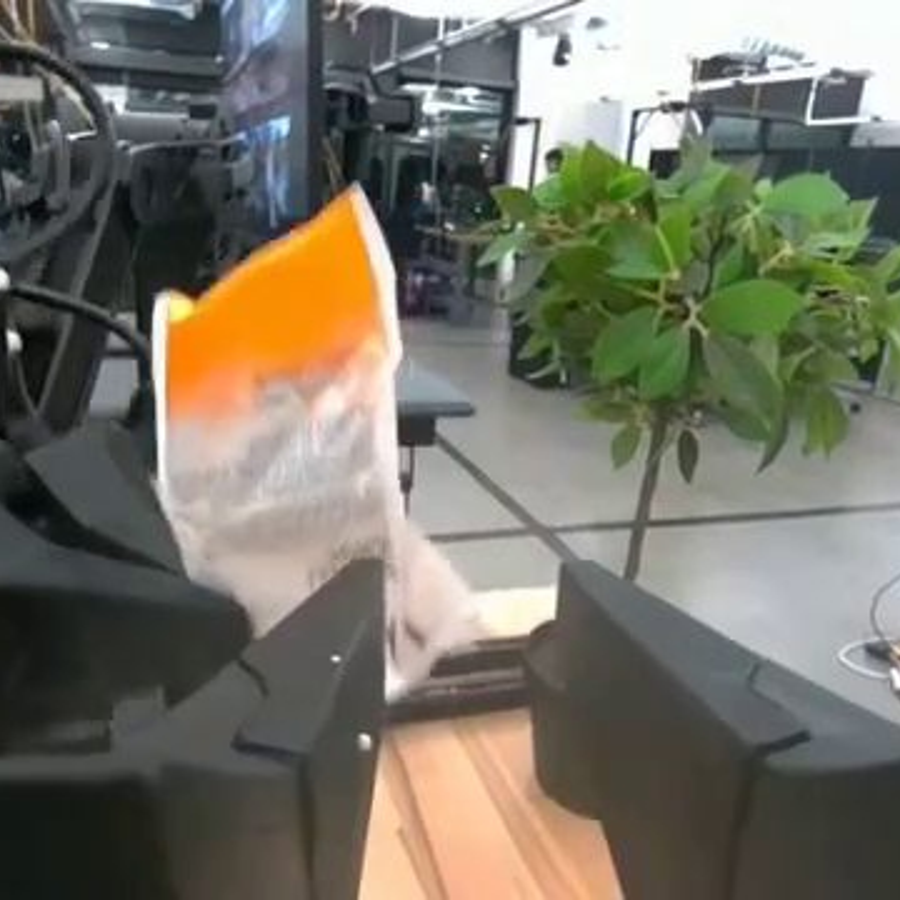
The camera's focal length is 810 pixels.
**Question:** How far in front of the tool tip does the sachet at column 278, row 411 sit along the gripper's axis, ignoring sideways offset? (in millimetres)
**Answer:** 27 mm

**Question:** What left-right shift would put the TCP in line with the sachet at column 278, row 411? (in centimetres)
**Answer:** left: 3.0 cm

